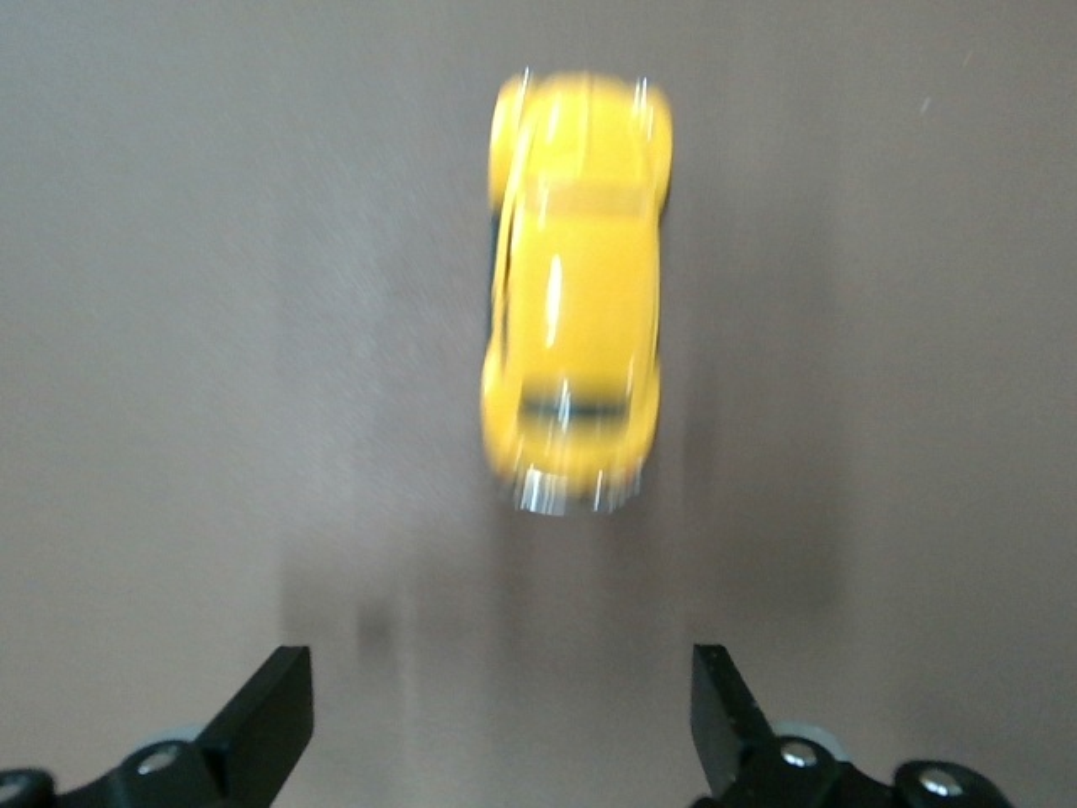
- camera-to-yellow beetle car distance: 147 mm
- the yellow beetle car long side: 124 mm
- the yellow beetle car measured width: 39 mm
